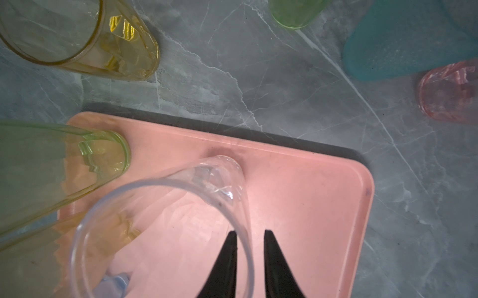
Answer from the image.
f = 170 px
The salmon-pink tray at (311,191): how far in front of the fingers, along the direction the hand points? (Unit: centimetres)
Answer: Close to 10.2 centimetres.
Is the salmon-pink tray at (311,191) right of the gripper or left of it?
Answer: Confirmed: right.
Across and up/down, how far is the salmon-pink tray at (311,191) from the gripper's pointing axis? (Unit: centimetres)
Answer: Shift 8.0 centimetres right and 6.0 centimetres down.
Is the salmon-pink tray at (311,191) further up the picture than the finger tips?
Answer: Yes.
